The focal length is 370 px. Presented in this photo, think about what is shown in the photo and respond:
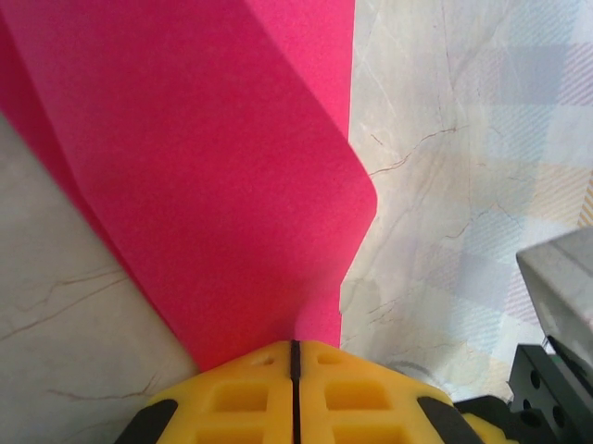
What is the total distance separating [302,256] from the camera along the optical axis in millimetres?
87

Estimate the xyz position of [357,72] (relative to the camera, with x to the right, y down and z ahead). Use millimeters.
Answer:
(16, -37, 88)

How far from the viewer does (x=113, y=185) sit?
2.13 inches

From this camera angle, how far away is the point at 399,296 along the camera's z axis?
5.35 inches

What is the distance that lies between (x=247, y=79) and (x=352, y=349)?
0.091 m

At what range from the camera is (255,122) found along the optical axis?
0.224 feet

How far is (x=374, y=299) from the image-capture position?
0.122 metres

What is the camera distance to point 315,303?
96 mm

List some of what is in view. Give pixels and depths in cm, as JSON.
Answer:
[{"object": "folded magenta-pink paper sheet", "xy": [213, 167], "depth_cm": 6.5}]

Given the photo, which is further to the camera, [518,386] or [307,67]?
[518,386]

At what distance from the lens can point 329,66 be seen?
0.080 m

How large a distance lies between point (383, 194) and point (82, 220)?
3.24 inches

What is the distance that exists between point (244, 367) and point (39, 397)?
3.5cm

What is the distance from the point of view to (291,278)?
8.6 cm

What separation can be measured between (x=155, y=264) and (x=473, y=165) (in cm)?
14.5

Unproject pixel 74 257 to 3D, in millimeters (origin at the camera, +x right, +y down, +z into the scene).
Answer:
(-32, 5, 53)

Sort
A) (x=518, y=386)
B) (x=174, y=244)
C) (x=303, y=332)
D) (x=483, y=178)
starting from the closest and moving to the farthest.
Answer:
(x=174, y=244) < (x=303, y=332) < (x=518, y=386) < (x=483, y=178)

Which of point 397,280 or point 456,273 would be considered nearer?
point 397,280
